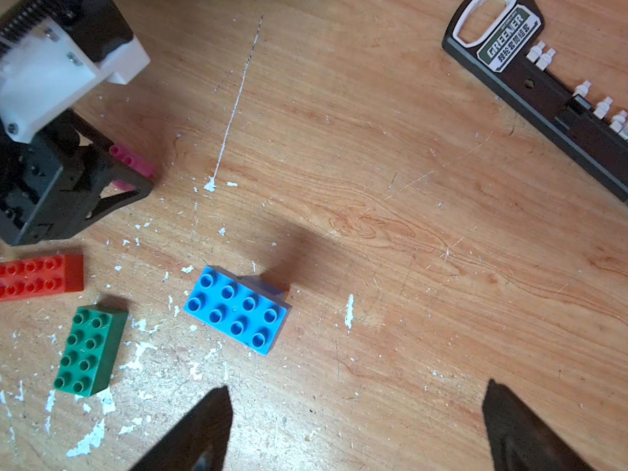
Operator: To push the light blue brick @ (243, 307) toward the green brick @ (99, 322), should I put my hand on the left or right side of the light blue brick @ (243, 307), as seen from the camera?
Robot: Right
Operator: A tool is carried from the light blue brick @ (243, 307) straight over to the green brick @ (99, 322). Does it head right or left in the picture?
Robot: Left
